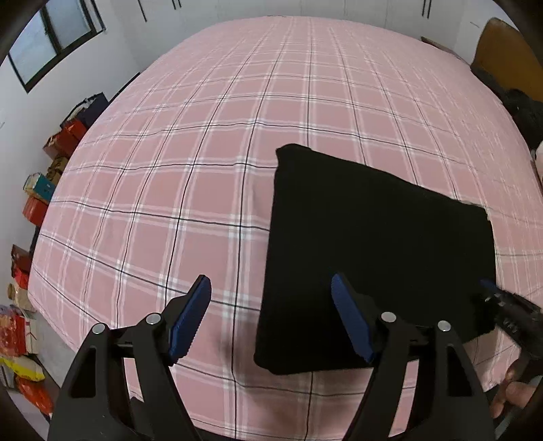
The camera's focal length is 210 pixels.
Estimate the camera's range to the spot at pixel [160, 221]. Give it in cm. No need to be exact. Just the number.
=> 26
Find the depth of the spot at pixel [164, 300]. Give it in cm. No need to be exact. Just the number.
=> 21
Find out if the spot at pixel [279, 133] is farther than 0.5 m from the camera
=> no
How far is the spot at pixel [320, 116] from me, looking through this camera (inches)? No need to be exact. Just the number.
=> 13
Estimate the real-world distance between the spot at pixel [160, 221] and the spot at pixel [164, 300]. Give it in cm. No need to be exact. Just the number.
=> 11
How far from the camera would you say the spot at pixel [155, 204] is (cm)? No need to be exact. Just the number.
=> 27
